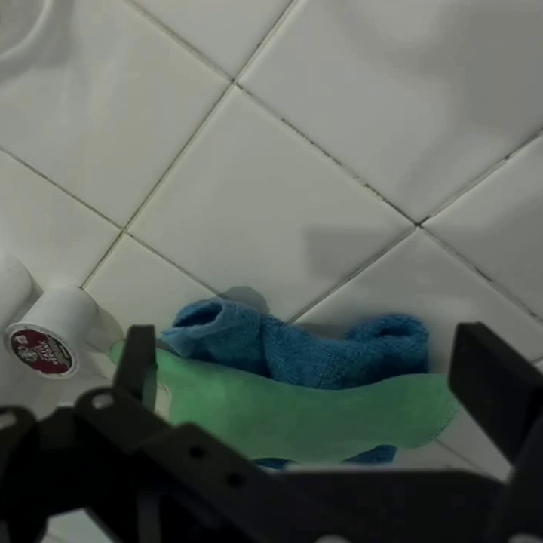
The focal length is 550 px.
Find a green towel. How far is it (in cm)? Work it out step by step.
Position in the image: (275, 419)
Edges: (171, 400), (446, 425)
Apparent span = √((446 − 171)² + (425 − 400)²) = 276 px
Physical span ≈ 15.6 cm
Depth = focal length × physical span / apparent span = 550 × 15.6 / 276 = 31.1 cm
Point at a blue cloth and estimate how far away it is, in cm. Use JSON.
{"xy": [238, 338], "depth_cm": 31.7}
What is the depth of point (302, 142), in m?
0.253
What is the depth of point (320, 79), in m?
0.232
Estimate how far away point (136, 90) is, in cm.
25.8
